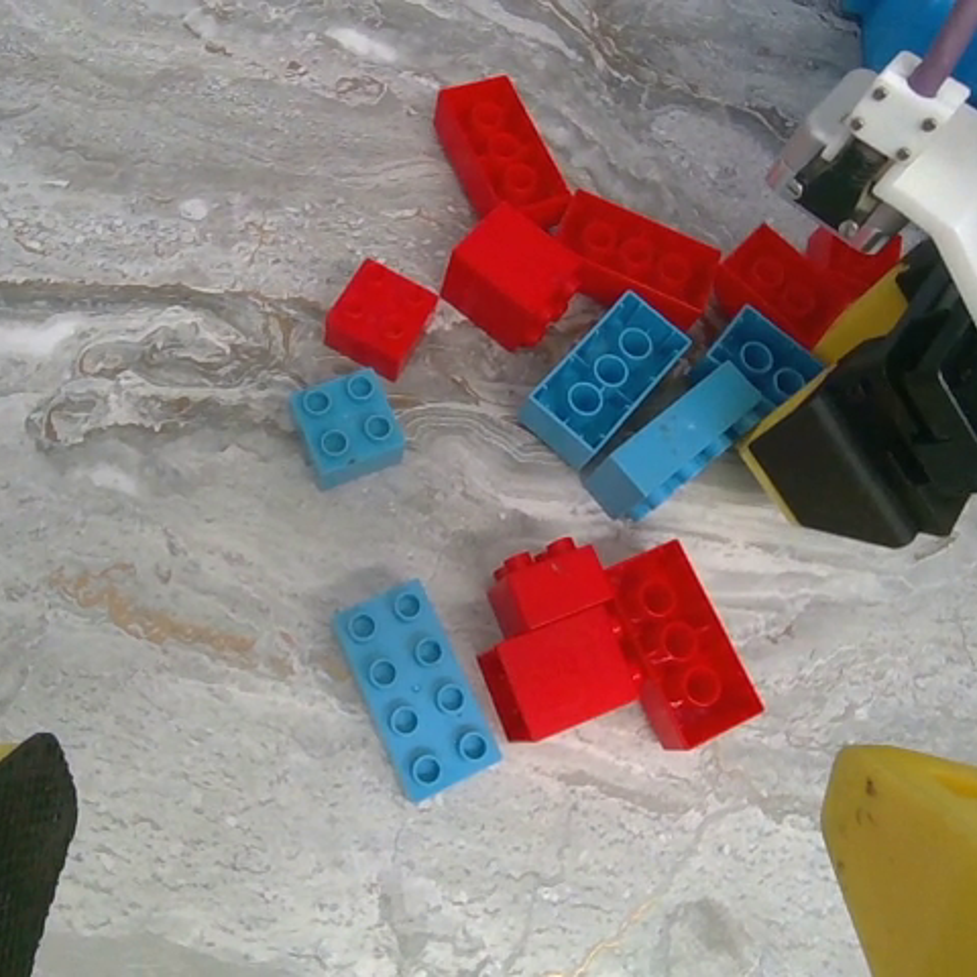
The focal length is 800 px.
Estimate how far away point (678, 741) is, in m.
0.258
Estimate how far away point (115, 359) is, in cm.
29.3
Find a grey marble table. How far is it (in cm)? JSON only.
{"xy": [74, 570], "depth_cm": 26.8}
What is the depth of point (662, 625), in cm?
26.9
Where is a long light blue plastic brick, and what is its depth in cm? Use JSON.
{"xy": [416, 688], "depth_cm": 25.2}
